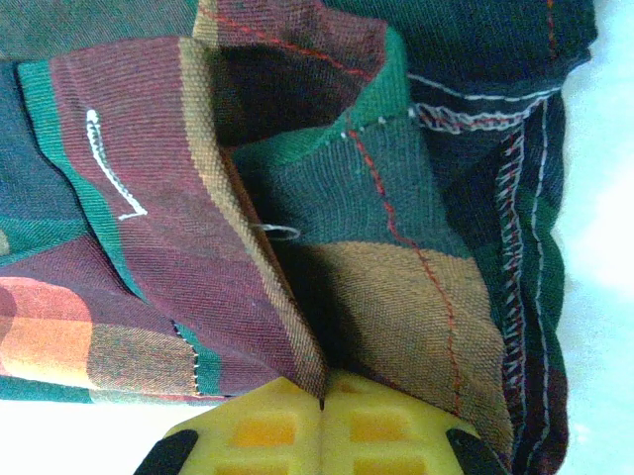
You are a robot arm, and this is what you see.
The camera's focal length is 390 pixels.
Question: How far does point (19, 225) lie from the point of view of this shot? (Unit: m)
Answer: 0.107 m from the camera.

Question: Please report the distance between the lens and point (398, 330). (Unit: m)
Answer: Somewhere near 0.076 m.

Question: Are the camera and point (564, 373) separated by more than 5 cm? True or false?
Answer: True.

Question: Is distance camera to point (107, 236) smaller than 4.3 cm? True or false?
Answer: False.

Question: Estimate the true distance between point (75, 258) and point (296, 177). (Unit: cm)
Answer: 7.3 cm

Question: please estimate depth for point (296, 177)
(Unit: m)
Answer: Close to 0.069 m.

